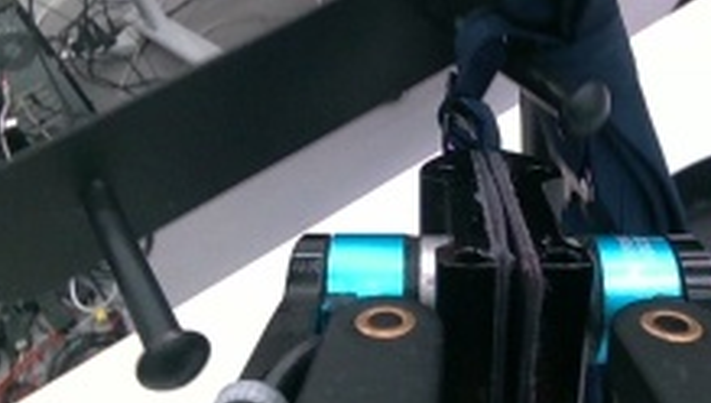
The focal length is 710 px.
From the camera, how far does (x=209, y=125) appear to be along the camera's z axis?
12.1cm

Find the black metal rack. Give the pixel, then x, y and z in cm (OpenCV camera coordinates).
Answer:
(215, 138), at (-2.3, -1.1, 12.2)

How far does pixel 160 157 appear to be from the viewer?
11.9 cm

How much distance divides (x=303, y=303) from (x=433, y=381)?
25 millimetres

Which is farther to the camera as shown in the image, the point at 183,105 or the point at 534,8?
the point at 183,105

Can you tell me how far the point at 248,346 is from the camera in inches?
12.81

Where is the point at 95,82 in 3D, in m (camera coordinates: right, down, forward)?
(-0.606, -0.280, 1.702)

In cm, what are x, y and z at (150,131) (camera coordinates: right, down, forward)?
(-3.3, -1.1, 11.6)

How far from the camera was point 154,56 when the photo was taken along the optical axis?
5.617 ft

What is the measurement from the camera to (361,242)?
9.0 cm

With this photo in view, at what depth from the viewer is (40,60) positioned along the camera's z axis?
1.430 m

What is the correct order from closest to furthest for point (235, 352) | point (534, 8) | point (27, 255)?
point (534, 8) < point (27, 255) < point (235, 352)

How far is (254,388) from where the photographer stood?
7.1 cm

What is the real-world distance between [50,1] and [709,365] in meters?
2.272

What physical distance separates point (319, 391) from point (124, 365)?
30.6cm

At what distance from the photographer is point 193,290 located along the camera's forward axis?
126.3cm

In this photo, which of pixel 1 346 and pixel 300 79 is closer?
pixel 300 79

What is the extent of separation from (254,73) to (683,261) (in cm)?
7.4
